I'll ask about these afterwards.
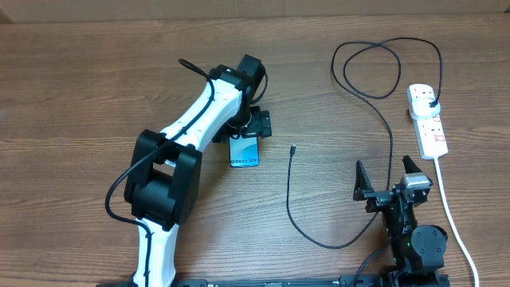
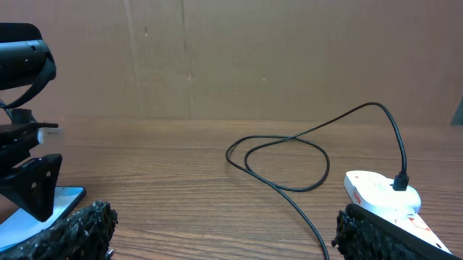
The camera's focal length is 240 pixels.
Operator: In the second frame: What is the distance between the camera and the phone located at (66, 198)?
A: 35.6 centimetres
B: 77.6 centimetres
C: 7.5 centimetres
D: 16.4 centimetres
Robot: A
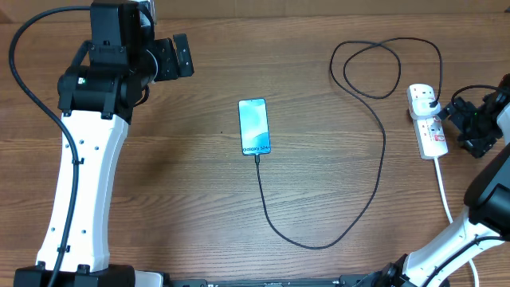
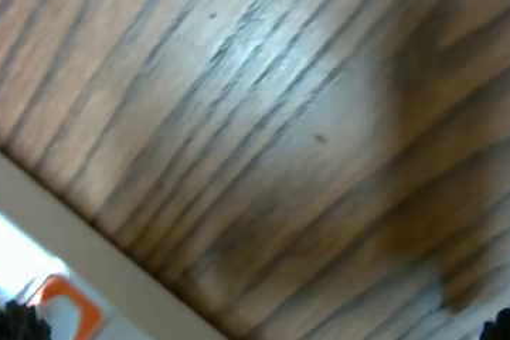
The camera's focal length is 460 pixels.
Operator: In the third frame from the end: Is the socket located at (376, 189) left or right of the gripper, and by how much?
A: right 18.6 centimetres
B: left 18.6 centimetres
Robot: A
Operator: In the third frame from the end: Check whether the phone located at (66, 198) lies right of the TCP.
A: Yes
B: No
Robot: B
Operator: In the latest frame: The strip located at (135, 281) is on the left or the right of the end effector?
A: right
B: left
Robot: B
